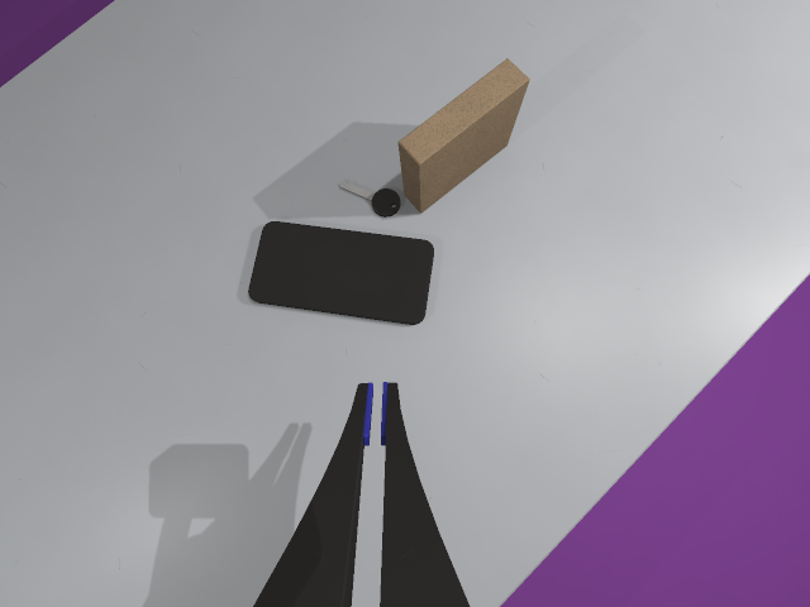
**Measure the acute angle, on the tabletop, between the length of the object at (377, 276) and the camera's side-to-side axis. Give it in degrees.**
9 deg

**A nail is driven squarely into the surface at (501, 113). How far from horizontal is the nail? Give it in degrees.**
0 deg

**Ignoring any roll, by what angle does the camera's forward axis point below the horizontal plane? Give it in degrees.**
78 deg

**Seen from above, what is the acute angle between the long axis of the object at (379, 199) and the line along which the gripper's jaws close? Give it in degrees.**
36 deg

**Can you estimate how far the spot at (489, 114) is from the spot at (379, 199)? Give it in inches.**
4.3 inches

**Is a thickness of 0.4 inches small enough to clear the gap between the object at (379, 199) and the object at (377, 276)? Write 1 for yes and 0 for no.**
1

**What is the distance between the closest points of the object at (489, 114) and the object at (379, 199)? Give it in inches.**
0.2 inches

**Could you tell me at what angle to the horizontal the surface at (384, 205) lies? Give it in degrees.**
0 deg

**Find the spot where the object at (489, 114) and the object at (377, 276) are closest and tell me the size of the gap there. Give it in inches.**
1.0 inches

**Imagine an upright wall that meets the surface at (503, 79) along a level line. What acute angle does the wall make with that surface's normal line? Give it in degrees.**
0 deg

